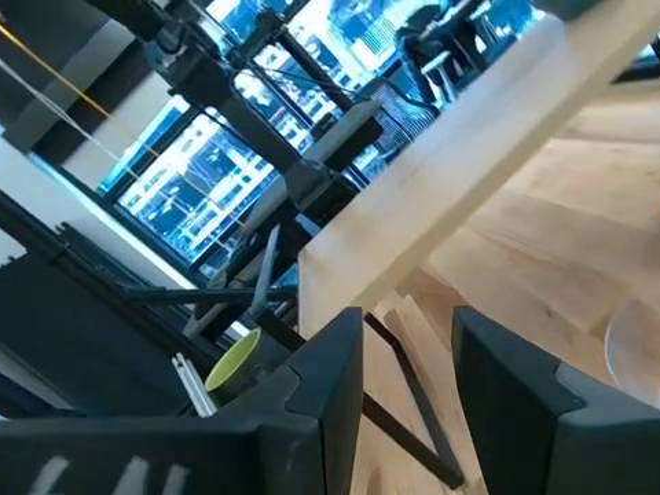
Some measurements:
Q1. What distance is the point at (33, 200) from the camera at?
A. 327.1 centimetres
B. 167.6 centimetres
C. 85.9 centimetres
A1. A.

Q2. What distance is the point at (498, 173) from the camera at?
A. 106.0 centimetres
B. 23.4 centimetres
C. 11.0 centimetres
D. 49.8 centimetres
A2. B.

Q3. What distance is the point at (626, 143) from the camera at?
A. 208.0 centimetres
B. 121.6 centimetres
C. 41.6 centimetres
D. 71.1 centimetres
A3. C.

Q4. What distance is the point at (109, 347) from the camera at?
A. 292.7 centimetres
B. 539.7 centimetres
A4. A.

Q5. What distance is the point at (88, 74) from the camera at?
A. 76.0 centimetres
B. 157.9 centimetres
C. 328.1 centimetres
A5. C.

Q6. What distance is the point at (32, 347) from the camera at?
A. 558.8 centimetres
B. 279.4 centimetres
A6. B.

